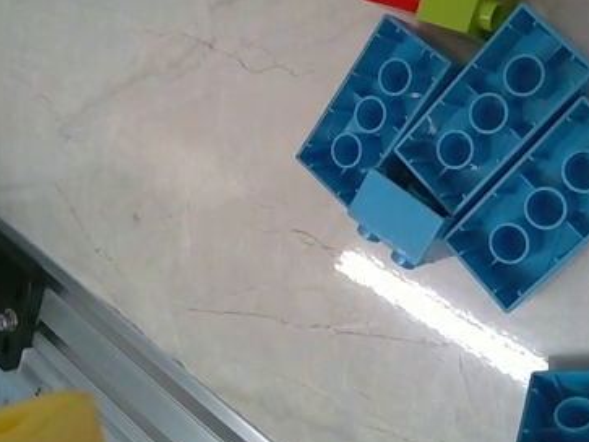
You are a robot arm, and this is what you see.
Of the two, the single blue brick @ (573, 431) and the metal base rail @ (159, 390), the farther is the metal base rail.
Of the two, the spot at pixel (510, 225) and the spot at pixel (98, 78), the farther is the spot at pixel (98, 78).
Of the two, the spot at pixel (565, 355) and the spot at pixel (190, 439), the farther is the spot at pixel (190, 439).
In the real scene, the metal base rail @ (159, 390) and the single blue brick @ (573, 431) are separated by 8.4 in, point to point.
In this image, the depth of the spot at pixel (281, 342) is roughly 11.2 in.
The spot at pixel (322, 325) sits 10.6 in from the camera.
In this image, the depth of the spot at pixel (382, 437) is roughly 10.1 in.
